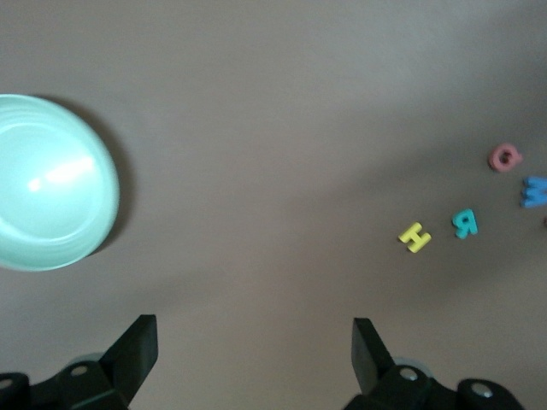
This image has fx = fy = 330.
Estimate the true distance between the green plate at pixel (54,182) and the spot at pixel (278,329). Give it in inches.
approx 13.2 in
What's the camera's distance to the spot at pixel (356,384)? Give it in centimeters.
Maybe 48.2 cm.
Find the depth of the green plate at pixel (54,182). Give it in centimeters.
38.6 cm from the camera.
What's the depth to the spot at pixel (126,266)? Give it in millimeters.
420 mm.
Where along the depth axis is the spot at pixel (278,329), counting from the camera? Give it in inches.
About 17.9 in from the camera.
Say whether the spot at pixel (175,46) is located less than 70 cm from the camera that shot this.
Yes
